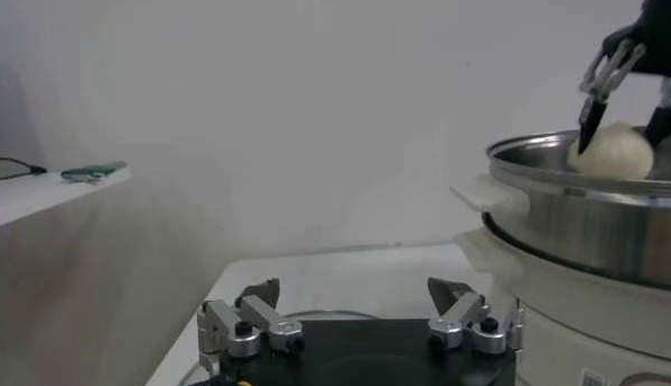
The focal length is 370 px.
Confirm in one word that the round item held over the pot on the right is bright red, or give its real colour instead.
White
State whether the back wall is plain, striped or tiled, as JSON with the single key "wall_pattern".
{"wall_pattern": "plain"}
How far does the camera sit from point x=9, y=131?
Approximately 68.6cm.
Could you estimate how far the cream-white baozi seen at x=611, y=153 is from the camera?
Approximately 38.0cm.
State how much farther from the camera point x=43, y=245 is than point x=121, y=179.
Approximately 18.2cm.
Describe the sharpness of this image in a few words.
Soft and slightly blurry
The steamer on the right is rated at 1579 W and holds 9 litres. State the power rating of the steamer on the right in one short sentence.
The steamer is rated at 1579 W.
